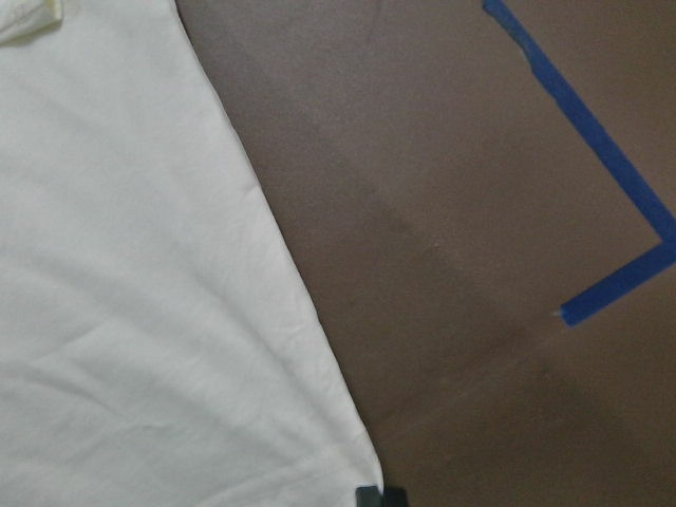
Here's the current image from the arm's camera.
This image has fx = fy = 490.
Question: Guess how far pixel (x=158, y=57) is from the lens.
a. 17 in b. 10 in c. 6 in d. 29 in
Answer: b.

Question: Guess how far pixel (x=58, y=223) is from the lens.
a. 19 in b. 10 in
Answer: b.

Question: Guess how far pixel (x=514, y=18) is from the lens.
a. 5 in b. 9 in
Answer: b.

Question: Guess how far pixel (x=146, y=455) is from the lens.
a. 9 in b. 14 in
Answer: a.

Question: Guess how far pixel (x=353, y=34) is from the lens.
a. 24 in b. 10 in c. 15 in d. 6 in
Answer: b.

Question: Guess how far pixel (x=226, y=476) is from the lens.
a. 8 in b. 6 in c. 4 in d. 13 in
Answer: a.

